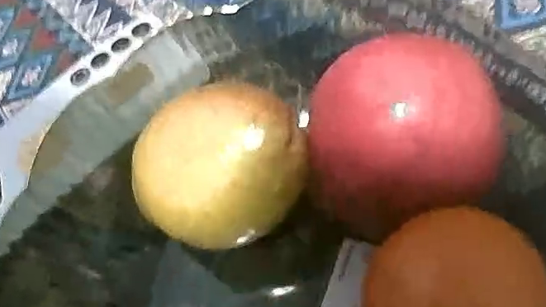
**How broad is the red apple located at [407, 133], in metres?**
0.067

**how far away is the red apple located at [407, 133] from the camera in this shot
(in metres)**
0.155

**Work out how far the orange located at [458, 274] is from the camera's viewpoint. (in metres)**
0.142

